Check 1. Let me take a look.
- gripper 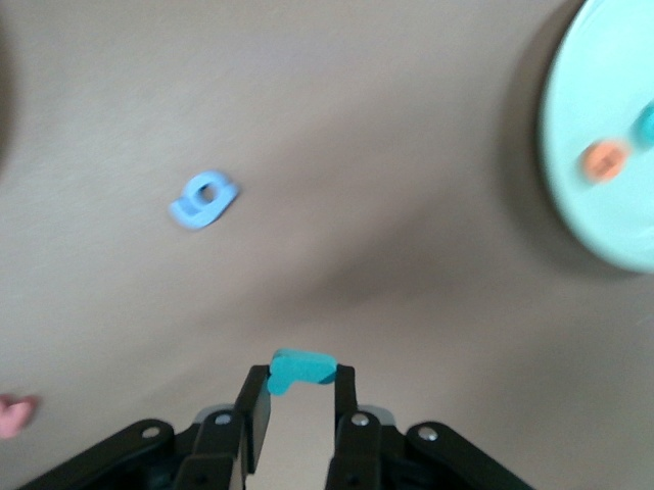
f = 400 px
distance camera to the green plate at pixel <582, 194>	25.5 centimetres
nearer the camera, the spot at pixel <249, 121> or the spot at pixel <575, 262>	the spot at pixel <249, 121>
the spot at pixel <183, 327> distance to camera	24.5 centimetres
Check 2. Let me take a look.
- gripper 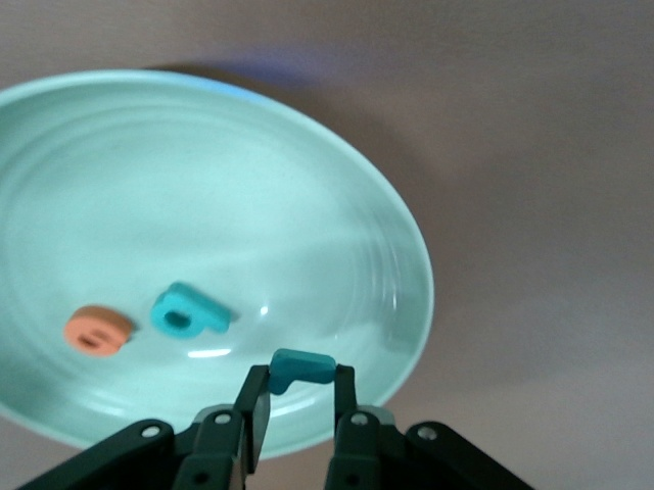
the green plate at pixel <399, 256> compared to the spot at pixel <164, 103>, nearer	the spot at pixel <164, 103>
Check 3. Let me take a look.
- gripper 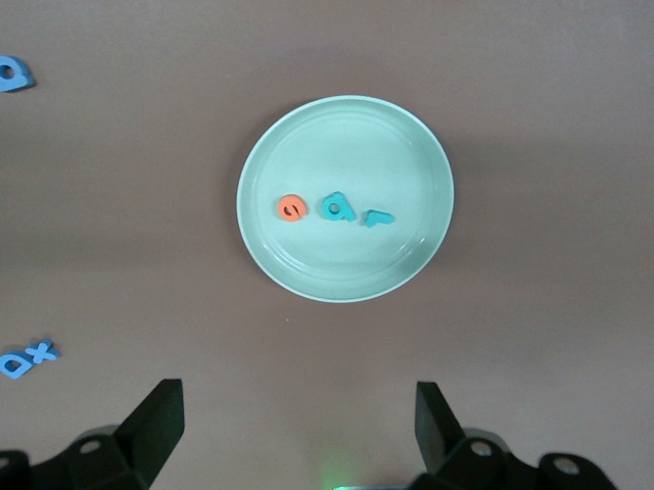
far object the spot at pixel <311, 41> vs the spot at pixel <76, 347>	the spot at pixel <76, 347>
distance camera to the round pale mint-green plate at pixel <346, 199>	37.9 centimetres
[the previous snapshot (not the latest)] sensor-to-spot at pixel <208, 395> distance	21.2 centimetres
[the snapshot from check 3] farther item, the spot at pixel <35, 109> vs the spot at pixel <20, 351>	the spot at pixel <20, 351>
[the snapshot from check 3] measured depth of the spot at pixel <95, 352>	43.6 centimetres
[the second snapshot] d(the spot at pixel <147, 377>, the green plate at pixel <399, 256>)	14.3 centimetres
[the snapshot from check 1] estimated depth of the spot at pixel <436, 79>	23.3 centimetres
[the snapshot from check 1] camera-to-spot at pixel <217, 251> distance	23.8 centimetres
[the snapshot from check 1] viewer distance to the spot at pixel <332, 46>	22.2 centimetres
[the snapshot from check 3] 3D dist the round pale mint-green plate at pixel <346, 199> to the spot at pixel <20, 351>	39.0 centimetres
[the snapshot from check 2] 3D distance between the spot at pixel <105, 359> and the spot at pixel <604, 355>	27.5 centimetres
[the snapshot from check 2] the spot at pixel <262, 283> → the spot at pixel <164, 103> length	8.3 centimetres
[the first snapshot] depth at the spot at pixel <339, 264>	25.1 centimetres
